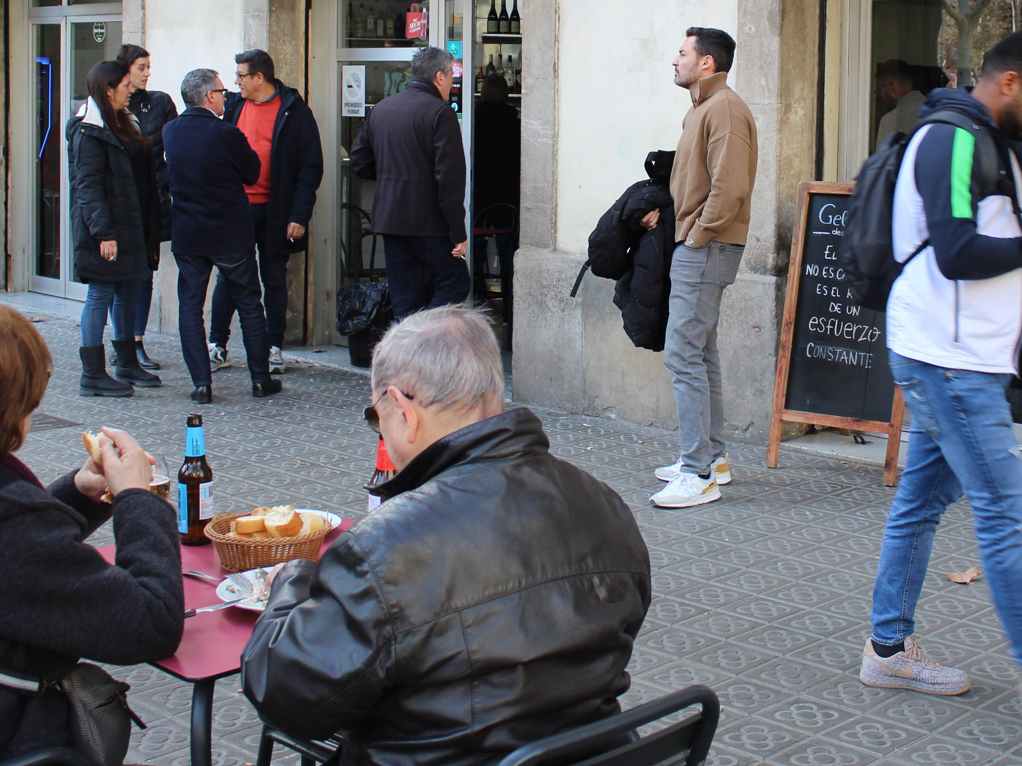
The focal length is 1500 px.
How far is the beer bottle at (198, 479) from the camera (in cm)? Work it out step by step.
Endpoints: (197, 413), (197, 545)
Actual span ≈ 29.5 cm
Span in pixels = 545 - 413 = 132 px
Distance from the camera = focal length * actual span / span in pixels = 1500 * 29.5 / 132 = 335.2 cm
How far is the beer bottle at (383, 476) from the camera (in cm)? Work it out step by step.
Endpoints: (382, 440), (371, 512)
Actual span ≈ 15.5 cm
Span in pixels = sqrt((382 - 371)^2 + (512 - 440)^2) = 73 px
Distance from the camera = focal length * actual span / span in pixels = 1500 * 15.5 / 73 = 318.5 cm
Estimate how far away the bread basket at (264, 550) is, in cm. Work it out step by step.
Endpoints: (203, 527), (330, 543)
Actual span ≈ 25.8 cm
Span in pixels = sqrt((330 - 203)^2 + (543 - 527)^2) = 128 px
Distance from the camera = focal length * actual span / span in pixels = 1500 * 25.8 / 128 = 302.3 cm
